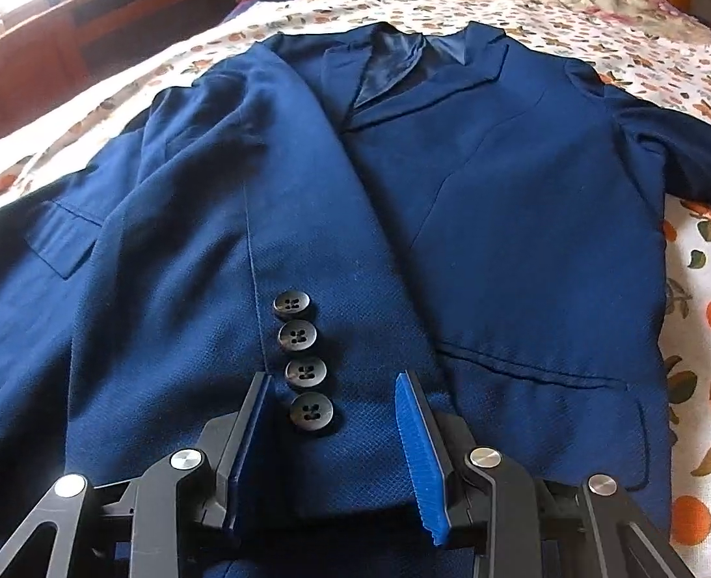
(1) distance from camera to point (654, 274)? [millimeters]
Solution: ~144 mm
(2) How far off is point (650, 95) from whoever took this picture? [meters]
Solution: ~0.326 m
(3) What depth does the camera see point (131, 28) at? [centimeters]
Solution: ~105.2 cm
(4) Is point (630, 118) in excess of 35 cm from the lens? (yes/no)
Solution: No
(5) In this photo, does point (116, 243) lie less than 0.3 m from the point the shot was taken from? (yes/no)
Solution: Yes
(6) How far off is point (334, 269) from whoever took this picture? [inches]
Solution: ~6.4 in
